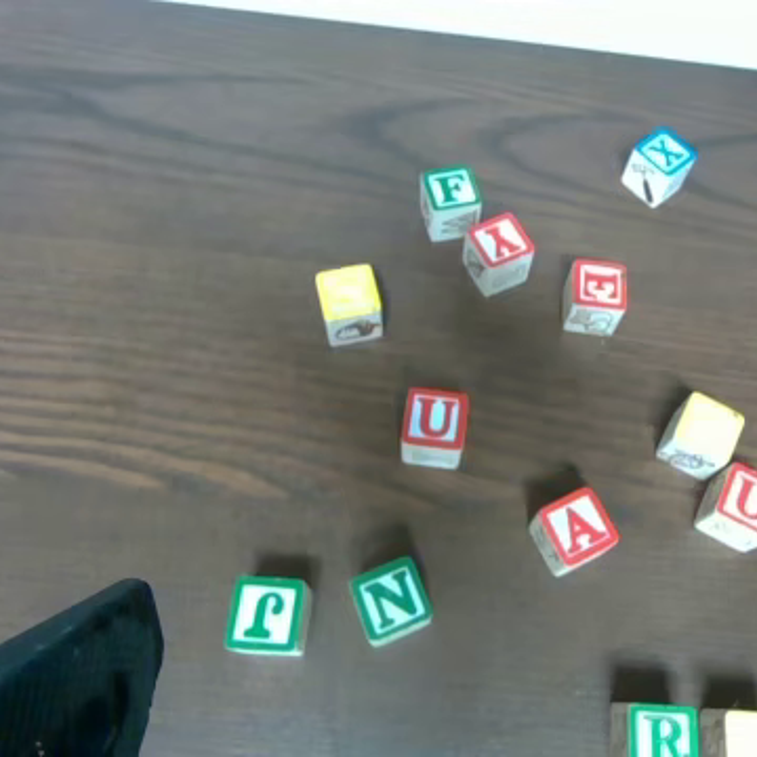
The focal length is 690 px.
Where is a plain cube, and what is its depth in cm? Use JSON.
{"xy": [701, 434], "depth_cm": 34.6}
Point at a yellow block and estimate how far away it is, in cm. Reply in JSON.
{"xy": [345, 284], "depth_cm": 36.1}
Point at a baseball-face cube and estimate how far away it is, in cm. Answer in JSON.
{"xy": [436, 408], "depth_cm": 33.7}
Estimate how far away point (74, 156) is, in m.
0.42
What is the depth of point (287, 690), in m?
0.31
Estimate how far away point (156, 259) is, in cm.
39.3
